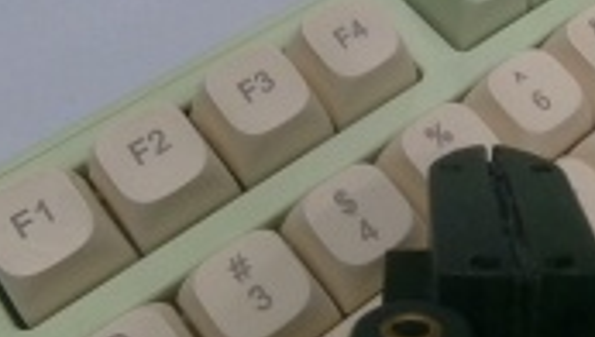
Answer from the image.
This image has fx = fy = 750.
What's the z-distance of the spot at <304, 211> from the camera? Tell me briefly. The spot at <304, 211> appears at a camera distance of 11.3 cm.
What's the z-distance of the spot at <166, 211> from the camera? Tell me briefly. The spot at <166, 211> appears at a camera distance of 11.8 cm.
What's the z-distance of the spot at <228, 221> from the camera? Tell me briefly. The spot at <228, 221> appears at a camera distance of 12.0 cm.
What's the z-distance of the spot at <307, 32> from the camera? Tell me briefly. The spot at <307, 32> appears at a camera distance of 12.7 cm.
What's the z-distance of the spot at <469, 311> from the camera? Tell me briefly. The spot at <469, 311> appears at a camera distance of 7.5 cm.
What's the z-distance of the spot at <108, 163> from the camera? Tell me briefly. The spot at <108, 163> appears at a camera distance of 11.7 cm.
